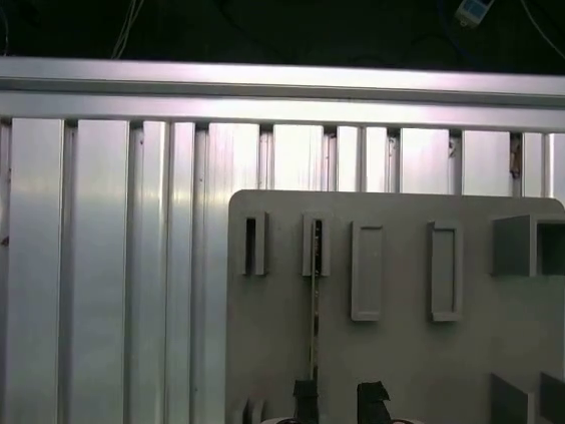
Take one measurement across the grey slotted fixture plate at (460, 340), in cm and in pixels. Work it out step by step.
Actual span ~ 20.6 cm
Edges: (227, 335), (563, 335)
Span in the image = 563 - 227 = 336 px
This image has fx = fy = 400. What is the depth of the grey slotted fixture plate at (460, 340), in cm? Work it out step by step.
Distance from the camera = focal length * actual span / span in the image = 400 * 20.6 / 336 = 24.5 cm
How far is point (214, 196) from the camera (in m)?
0.245
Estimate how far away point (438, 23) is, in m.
1.085
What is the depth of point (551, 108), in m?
0.260
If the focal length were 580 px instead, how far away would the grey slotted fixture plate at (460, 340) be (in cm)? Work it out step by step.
Distance from the camera = focal length * actual span / span in the image = 580 * 20.6 / 336 = 35.6 cm
